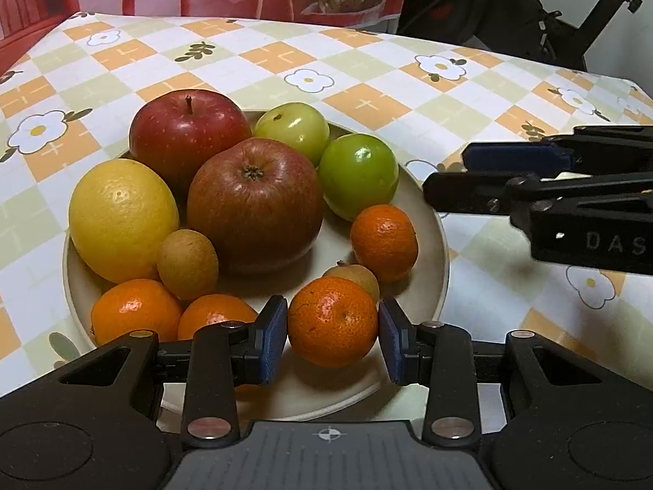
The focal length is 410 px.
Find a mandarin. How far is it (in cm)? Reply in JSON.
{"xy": [332, 320], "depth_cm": 14.1}
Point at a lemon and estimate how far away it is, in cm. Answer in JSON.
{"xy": [122, 218], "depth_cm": 16.2}
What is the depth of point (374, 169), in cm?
21.8
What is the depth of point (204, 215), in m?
0.17
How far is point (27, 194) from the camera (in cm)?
22.4
